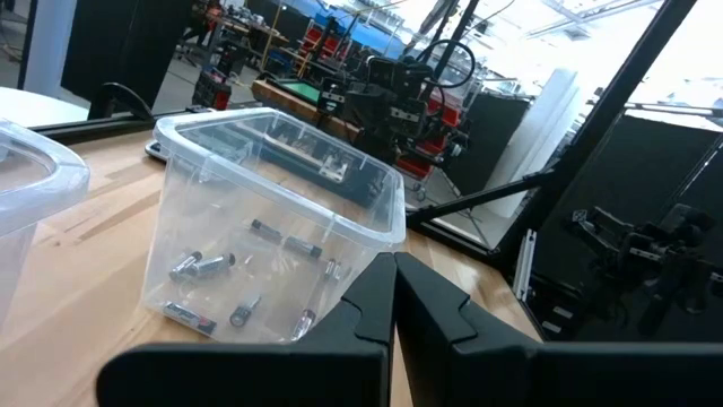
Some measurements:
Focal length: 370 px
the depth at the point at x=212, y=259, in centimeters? 26.4 cm
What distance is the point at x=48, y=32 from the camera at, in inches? 73.7 in
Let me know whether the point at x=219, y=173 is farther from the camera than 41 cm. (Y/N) N
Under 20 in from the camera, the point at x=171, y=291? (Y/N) Y
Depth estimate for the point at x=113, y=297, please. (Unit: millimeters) 288 mm
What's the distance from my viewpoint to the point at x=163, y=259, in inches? 10.7 in
